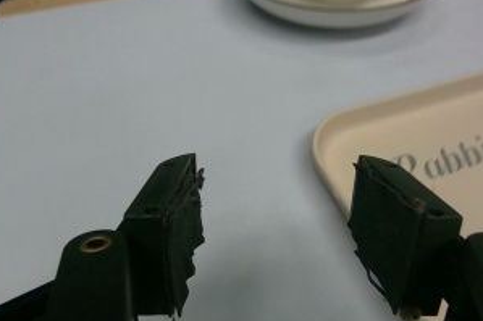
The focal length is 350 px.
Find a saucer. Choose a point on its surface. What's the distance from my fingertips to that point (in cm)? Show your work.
Where the fingertips would meet: at (273, 194), depth ≈ 11.4 cm
Saucer: at (338, 13), depth ≈ 25.7 cm
Ahead = object depth − fingertip depth = 25.7 − 11.4 = 14.3 cm
Right of the fingertips ≈ 6.0 cm
Down from the fingertips ≈ -12.4 cm
Total distance = √(ahead² + right² + down²) = √(14.3² + 6.0² + (-12.4)²) = 19.9 cm
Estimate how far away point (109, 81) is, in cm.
26.0
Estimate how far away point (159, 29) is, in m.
0.306
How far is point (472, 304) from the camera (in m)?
0.067
